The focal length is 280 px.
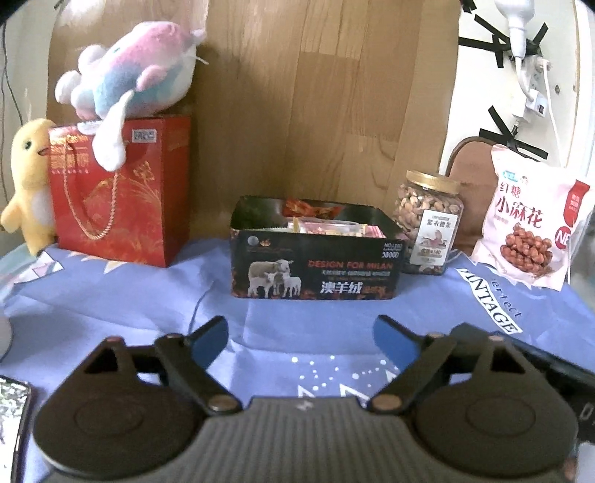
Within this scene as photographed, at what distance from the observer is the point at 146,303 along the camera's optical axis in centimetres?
26.2

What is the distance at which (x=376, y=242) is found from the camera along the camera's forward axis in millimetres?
295

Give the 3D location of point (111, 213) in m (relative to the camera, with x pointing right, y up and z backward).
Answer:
(-0.245, 0.052, -0.287)

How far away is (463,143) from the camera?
1.302 feet

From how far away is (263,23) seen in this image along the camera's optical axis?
292 mm

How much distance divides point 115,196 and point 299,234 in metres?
0.238

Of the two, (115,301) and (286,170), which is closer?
(115,301)

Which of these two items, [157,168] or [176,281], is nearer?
[157,168]

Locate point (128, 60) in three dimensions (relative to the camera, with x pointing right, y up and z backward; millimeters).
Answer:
(-190, 210, -196)

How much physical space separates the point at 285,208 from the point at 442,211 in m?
0.229

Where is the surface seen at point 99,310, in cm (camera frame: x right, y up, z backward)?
(-22.4, -6.0, -23.7)

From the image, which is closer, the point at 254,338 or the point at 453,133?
the point at 254,338

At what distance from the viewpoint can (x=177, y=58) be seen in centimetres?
23.7

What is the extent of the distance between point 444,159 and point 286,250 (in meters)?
0.339

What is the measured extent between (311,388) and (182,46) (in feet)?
1.290

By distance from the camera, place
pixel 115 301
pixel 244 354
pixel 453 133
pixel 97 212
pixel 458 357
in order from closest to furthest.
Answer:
pixel 458 357
pixel 244 354
pixel 115 301
pixel 97 212
pixel 453 133

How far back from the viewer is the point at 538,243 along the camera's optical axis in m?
0.355

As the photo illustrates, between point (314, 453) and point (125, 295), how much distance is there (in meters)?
0.306

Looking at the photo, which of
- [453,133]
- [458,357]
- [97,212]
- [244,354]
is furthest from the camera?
[453,133]

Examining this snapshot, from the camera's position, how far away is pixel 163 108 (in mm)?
276

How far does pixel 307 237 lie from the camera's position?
282 mm

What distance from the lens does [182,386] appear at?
62 millimetres

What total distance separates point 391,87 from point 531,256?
0.376 m
